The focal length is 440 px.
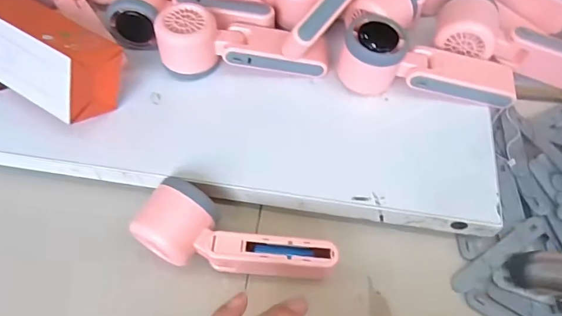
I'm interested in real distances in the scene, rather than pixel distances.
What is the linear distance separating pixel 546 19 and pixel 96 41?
448mm

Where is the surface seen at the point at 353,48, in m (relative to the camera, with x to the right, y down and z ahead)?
(0.066, -0.100, 0.400)

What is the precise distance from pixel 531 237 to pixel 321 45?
25.7 cm

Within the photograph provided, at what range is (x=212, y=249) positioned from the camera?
34.3 cm

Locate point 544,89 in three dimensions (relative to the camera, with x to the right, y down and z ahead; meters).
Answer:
(0.273, -0.071, 0.453)

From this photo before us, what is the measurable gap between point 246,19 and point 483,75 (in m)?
0.236

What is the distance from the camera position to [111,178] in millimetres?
403

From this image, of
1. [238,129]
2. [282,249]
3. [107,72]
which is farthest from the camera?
[238,129]

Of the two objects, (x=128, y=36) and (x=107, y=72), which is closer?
(x=107, y=72)

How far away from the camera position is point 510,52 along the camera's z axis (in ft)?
1.435

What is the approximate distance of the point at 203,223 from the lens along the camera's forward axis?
0.357m

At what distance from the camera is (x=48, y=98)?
380mm

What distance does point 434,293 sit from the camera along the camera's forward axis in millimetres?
362

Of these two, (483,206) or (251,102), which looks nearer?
(483,206)

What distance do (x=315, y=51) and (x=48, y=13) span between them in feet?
0.830

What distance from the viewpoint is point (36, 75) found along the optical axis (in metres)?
0.377

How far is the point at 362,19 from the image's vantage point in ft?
1.353

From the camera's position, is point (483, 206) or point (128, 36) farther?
point (128, 36)

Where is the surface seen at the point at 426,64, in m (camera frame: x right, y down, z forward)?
(0.138, -0.089, 0.415)

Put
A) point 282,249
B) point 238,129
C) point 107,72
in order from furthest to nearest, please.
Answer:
point 238,129 → point 107,72 → point 282,249

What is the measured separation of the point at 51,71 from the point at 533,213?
0.424 meters

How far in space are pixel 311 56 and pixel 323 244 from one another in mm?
188

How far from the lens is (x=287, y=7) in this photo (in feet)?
1.486
